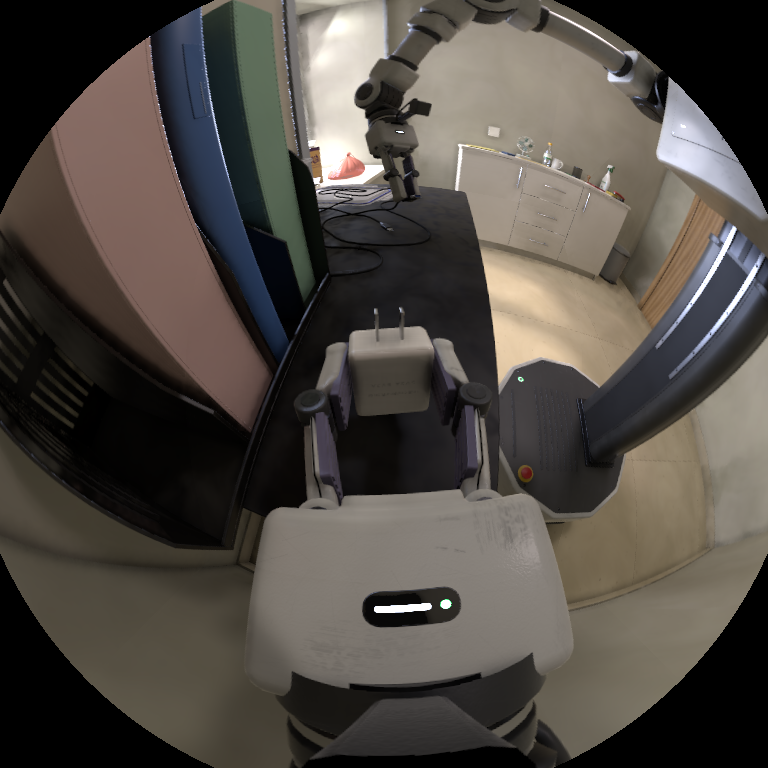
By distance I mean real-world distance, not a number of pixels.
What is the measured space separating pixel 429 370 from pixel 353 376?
40mm

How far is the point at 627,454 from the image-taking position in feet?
2.576

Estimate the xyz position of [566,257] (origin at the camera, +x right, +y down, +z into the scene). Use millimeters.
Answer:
(1501, -1040, 1516)

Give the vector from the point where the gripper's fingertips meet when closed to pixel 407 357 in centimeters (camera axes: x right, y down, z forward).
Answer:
(0.8, -0.7, -1.2)

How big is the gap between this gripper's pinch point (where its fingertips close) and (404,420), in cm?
5.8

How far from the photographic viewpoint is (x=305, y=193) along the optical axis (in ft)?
0.610

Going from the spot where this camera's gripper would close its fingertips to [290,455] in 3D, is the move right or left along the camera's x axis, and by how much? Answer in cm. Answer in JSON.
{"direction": "left", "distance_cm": 7.1}

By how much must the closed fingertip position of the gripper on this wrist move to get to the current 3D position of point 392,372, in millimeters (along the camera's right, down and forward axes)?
(1, 0, -7)

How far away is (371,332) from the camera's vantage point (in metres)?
0.137

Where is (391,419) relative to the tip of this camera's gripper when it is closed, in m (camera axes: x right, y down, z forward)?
(0.002, 0.032, 0.048)

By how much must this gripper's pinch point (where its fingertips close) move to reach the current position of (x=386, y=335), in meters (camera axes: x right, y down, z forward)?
(-0.002, -0.020, -0.003)

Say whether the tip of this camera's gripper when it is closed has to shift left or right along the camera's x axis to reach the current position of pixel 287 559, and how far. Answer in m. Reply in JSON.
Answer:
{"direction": "left", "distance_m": 0.025}

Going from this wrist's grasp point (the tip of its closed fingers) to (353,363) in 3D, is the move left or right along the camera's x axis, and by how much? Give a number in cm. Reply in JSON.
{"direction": "left", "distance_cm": 1.9}

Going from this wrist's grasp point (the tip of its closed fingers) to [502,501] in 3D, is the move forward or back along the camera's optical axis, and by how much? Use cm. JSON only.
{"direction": "back", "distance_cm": 8.4}

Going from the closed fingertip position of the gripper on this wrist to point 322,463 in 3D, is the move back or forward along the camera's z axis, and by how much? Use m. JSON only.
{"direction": "back", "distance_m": 0.057}

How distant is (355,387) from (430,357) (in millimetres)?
43

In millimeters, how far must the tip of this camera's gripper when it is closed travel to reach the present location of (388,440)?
60

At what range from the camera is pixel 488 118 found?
103.4 centimetres

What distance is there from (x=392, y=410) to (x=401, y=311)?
0.191ft

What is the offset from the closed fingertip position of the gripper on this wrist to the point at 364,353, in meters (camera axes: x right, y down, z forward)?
(-0.013, -0.009, -0.014)
